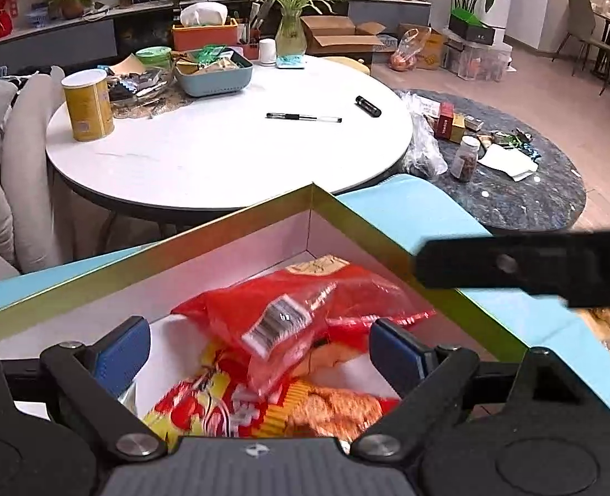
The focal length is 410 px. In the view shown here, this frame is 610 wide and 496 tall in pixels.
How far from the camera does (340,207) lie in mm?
292

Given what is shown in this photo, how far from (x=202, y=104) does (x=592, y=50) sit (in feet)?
15.63

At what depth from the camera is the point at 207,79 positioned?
785 mm

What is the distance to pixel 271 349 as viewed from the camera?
0.20 m

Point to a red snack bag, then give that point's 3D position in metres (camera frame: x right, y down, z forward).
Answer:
(313,306), at (0.004, 0.029, 0.207)

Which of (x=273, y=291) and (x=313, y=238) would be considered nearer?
(x=273, y=291)

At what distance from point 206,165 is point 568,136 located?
234.6 cm

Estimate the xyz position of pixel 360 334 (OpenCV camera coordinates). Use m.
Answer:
(0.032, 0.049, 0.229)

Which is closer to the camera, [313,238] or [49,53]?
[313,238]

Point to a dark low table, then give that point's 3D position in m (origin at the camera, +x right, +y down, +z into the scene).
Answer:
(523, 184), at (0.486, -0.132, 0.818)

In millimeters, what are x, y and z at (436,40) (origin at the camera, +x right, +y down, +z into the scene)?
(873, -1302, 2314)

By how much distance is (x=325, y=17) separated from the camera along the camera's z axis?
2.12 meters

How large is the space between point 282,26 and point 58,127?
2.055 ft

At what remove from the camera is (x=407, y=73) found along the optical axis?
2.29 meters

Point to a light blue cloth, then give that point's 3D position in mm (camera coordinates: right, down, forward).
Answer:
[418,201], at (118, -47, 418)

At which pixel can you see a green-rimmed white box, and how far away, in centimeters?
(147, 262), 24.3 centimeters

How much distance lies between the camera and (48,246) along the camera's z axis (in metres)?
0.56

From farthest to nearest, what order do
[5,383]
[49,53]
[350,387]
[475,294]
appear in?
[49,53], [475,294], [350,387], [5,383]

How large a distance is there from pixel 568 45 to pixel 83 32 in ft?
14.78

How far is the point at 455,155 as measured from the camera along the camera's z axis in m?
0.79

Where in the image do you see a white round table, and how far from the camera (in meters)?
[224, 146], 0.664 meters

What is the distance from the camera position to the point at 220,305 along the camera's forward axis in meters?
0.23

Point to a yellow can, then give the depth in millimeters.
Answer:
(88, 104), 619 millimeters
